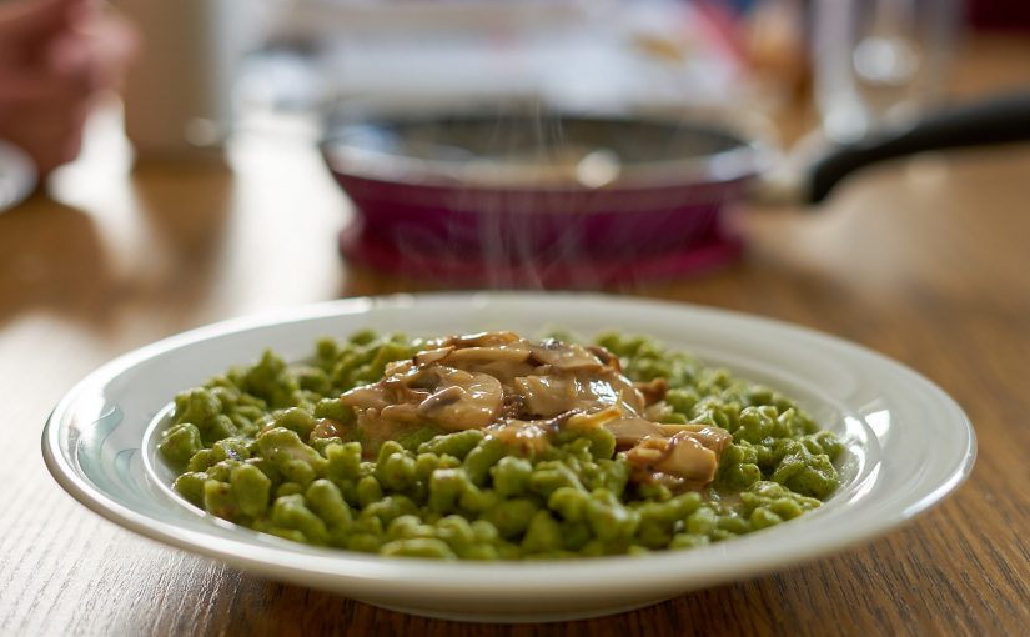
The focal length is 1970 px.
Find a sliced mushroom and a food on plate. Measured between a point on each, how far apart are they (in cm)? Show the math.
Sliced mushroom: pixel (681, 455), depth ≈ 56.5 cm
Food on plate: pixel (498, 446), depth ≈ 55.0 cm
Difference across the image ≈ 5.2 cm
Depth difference = 56.5 − 55.0 = 1.5 cm
Straight-line distance = √(difference across the image² + depth difference²) = √(5.2² + 1.5²) = 5.4 cm
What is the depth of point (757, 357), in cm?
70.0
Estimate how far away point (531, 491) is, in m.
0.54
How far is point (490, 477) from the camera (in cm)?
54.8
